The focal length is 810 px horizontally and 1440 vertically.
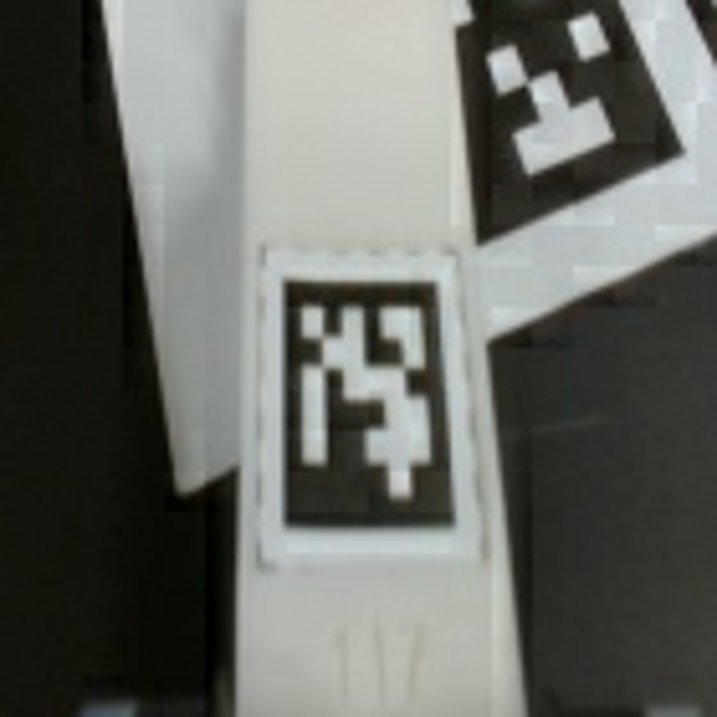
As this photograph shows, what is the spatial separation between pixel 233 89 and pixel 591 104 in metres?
0.068

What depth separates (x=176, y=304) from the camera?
134 mm

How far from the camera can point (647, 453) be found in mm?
132

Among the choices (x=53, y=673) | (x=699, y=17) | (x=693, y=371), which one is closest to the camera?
(x=53, y=673)

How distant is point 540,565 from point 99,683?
0.065 metres

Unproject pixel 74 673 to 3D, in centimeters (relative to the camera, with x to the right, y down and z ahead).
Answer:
(-4.0, 2.5, 11.3)

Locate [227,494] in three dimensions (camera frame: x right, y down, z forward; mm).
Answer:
(-20, 12, 123)

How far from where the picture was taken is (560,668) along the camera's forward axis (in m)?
0.119

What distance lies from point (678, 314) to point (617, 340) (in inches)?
0.47

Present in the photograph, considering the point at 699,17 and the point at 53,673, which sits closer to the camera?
the point at 53,673

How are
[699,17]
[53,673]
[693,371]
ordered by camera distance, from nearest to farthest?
[53,673] < [693,371] < [699,17]

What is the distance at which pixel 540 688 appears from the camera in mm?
117

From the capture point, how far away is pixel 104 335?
131 millimetres

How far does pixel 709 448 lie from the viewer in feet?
0.435

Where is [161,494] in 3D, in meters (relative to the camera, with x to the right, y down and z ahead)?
(-0.030, 0.012, 0.123)

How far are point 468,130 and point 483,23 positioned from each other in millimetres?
17

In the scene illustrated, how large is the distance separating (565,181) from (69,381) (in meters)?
0.089

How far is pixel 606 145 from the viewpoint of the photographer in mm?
152

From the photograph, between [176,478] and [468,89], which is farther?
[468,89]

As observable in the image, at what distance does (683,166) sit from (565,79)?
2.3 centimetres

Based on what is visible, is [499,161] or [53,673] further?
[499,161]

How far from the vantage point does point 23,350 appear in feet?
0.424

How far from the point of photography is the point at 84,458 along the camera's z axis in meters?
0.124
